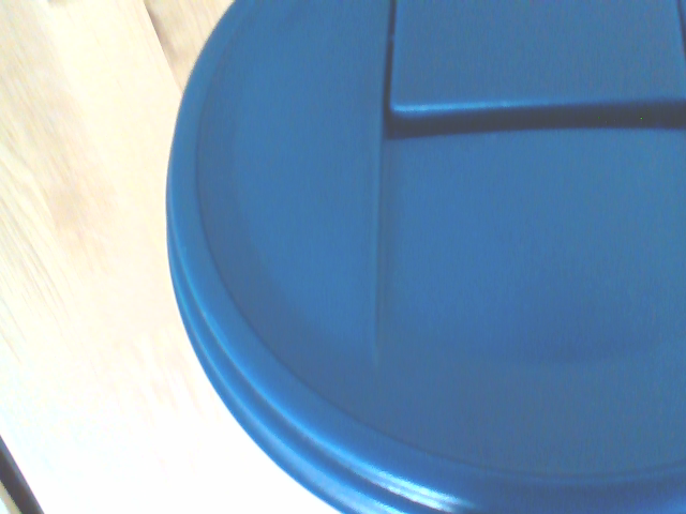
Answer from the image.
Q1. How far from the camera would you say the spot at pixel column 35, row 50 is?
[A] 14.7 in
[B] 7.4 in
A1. [A] 14.7 in

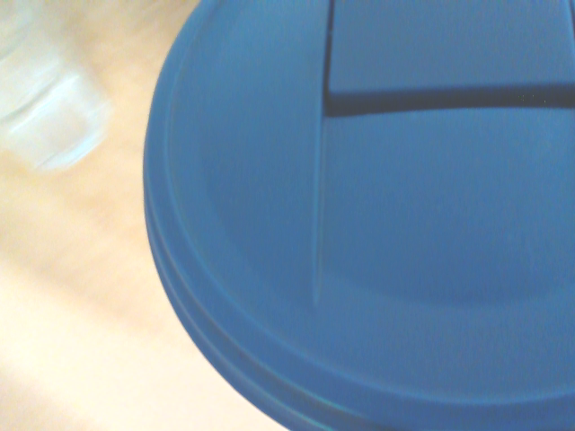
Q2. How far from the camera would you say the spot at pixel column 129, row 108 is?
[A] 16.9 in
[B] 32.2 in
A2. [A] 16.9 in

